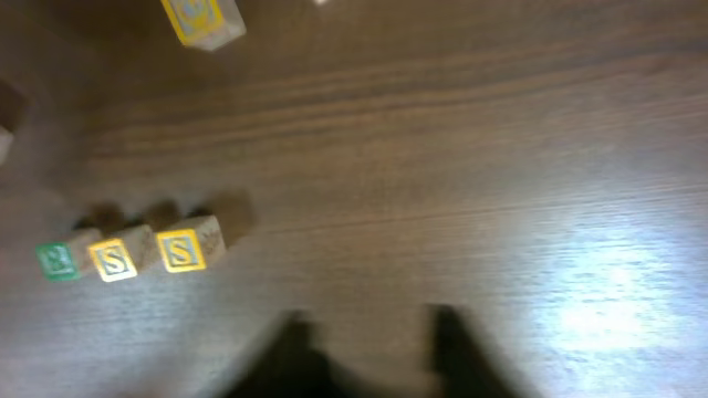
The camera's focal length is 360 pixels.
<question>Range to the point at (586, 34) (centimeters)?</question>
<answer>Maybe 20.4 centimeters.</answer>
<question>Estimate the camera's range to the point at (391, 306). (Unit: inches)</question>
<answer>Around 10.6 inches.</answer>
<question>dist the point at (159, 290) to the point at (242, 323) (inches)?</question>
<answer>I'd say 3.0 inches.</answer>
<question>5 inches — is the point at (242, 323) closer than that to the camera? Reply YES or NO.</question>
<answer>NO</answer>
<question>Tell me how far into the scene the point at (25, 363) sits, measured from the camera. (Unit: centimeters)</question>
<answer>Looks like 34.8 centimeters.</answer>
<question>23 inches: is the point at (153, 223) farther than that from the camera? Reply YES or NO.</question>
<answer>NO</answer>
